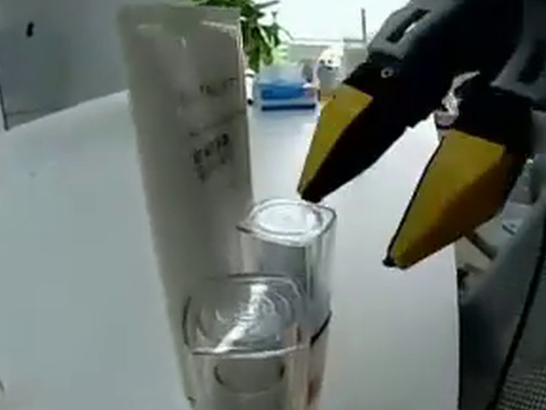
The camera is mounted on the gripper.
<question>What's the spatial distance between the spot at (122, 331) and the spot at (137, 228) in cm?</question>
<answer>15.4 cm.</answer>
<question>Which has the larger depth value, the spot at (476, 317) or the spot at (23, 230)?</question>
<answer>The spot at (23, 230).</answer>
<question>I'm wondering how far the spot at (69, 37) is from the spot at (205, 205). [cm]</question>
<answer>312.3 cm.</answer>
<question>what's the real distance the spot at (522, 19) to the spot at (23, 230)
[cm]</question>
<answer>47.2 cm.</answer>
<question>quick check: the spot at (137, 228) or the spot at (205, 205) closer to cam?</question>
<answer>The spot at (205, 205).</answer>
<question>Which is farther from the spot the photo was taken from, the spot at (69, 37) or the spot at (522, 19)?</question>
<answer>The spot at (69, 37).</answer>
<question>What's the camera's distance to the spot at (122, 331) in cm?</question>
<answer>24.6 cm.</answer>
